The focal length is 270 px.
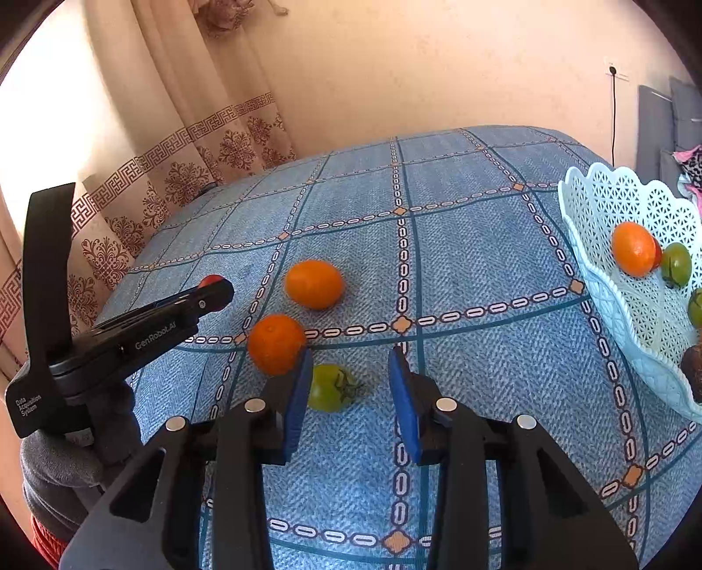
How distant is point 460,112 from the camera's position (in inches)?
31.93

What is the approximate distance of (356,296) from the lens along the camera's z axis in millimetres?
196

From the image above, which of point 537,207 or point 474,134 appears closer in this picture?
point 537,207

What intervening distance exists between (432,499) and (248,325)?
7.14 inches

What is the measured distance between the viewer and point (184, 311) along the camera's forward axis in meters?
0.120

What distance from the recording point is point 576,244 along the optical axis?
0.086 meters

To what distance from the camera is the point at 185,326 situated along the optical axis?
11.9 centimetres

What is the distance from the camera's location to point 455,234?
20.6 centimetres

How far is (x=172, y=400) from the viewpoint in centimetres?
17.3

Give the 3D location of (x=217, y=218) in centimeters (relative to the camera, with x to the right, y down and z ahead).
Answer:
(-20.2, -10.9, 37.6)

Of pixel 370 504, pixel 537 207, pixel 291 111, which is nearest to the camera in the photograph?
pixel 370 504

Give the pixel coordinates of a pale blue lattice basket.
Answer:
[614,206]

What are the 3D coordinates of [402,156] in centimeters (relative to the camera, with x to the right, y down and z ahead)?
(8.0, -19.3, 35.7)

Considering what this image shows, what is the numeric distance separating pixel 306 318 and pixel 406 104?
3.273 ft

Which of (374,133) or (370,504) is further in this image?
(374,133)

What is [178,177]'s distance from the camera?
1.836 feet

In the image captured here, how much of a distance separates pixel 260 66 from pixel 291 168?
2.525 ft

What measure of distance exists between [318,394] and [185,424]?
7.4 centimetres

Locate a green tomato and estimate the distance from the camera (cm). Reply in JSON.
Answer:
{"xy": [332, 387], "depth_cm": 12.8}
